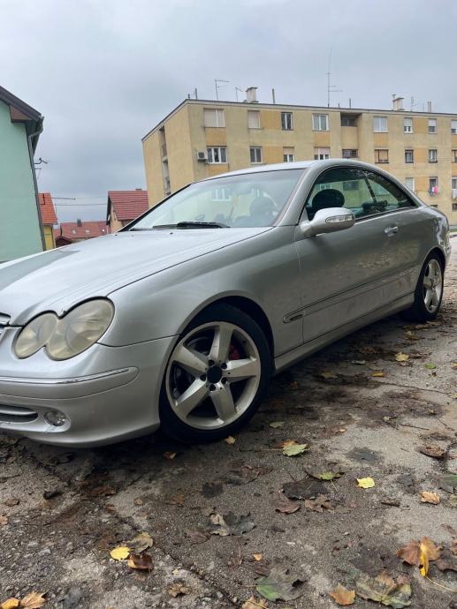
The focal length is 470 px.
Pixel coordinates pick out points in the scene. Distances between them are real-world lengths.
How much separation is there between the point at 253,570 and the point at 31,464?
53.6 inches

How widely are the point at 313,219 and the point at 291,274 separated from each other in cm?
43

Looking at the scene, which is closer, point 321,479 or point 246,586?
point 246,586

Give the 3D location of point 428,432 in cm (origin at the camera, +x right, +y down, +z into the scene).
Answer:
(104, 67, 245)

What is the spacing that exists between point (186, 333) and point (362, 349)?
215cm

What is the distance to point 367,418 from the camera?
2652 millimetres

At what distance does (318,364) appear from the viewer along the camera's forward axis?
3668mm

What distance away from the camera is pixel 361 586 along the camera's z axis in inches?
59.1

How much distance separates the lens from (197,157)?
108ft

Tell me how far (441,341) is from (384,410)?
158 cm

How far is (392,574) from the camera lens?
1541 mm

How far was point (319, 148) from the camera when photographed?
37.8 metres

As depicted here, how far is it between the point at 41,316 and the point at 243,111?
3542 centimetres

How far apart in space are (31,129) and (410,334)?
1490 cm

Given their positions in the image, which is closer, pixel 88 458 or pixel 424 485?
pixel 424 485

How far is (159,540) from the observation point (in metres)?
1.78

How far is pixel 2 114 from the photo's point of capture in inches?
574

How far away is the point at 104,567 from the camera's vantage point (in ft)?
5.47

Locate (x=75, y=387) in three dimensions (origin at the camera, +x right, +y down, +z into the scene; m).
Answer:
(-0.62, 0.34, 1.92)

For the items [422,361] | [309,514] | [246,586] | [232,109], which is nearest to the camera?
[246,586]

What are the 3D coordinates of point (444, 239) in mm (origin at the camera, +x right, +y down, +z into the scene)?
(2150, -648, 4703)

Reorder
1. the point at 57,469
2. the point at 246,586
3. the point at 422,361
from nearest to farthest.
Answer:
the point at 246,586, the point at 57,469, the point at 422,361

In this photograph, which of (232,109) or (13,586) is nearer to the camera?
(13,586)
